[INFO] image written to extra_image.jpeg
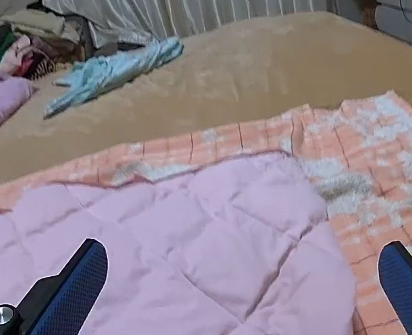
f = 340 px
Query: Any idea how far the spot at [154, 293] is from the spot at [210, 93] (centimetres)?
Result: 59.5 centimeters
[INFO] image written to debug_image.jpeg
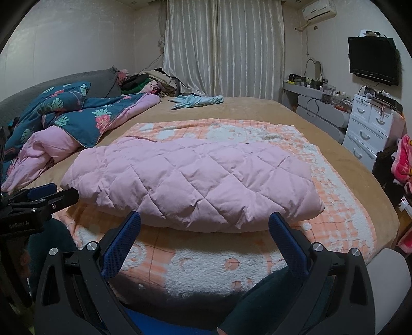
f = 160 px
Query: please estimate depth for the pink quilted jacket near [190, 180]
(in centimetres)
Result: 27.8 centimeters
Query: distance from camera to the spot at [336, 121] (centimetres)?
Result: 116.4 centimeters
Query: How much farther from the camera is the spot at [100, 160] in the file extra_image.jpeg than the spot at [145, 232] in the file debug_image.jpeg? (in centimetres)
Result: 27.9 centimeters
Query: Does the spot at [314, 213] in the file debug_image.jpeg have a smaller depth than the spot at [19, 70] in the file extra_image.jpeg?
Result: yes
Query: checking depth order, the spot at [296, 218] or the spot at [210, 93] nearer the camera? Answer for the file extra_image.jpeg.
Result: the spot at [296, 218]
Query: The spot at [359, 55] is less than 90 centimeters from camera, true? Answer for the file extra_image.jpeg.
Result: yes
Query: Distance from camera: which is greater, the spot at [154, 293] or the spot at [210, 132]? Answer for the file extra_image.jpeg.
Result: the spot at [210, 132]
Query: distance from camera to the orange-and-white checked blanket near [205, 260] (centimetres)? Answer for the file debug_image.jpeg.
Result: 25.3 centimeters
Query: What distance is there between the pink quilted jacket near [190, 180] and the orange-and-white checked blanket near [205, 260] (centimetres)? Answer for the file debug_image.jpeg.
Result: 15.0 centimeters
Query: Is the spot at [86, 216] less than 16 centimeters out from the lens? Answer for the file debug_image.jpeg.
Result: no
